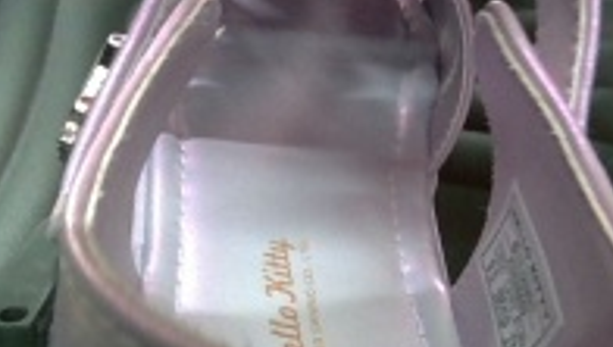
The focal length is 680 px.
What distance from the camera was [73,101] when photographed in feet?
0.537

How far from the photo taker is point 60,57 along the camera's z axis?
17.3 centimetres

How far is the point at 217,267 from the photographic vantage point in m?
0.101

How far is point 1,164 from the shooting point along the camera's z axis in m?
0.147

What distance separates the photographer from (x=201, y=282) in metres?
0.099

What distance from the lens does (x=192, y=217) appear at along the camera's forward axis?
108 millimetres
